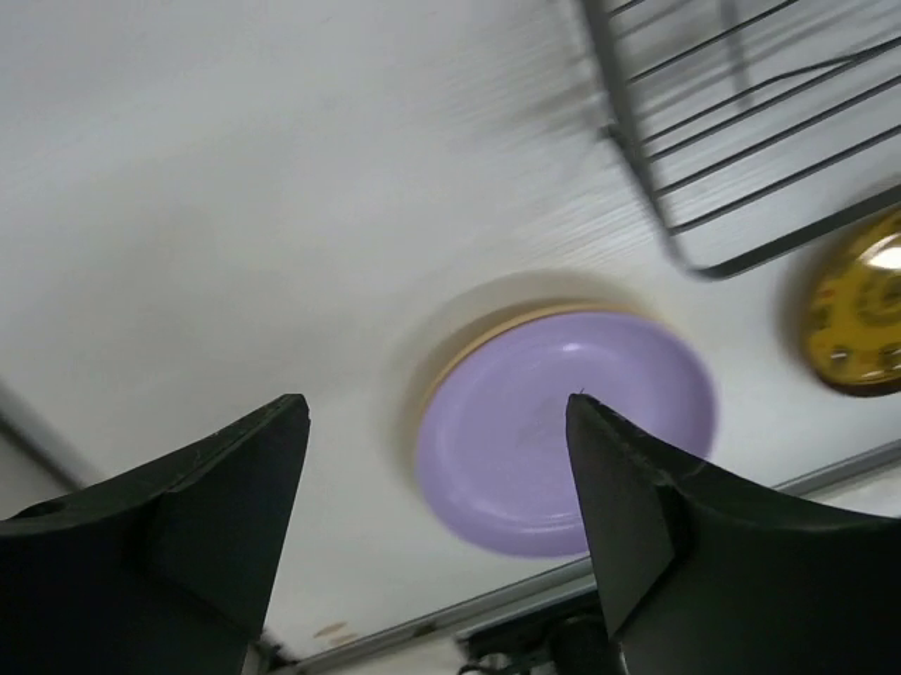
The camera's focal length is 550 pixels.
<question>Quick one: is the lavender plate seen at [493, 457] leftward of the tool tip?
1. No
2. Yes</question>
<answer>1</answer>
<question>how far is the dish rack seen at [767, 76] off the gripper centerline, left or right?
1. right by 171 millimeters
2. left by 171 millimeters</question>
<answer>1</answer>
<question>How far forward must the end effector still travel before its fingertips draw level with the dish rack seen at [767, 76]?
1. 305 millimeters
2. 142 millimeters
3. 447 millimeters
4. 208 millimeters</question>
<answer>4</answer>
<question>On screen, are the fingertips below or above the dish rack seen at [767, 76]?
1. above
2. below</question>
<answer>2</answer>
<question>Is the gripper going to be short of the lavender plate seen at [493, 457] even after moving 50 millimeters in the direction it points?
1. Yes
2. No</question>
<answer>1</answer>
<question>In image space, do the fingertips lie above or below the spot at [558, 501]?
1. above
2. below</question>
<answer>1</answer>
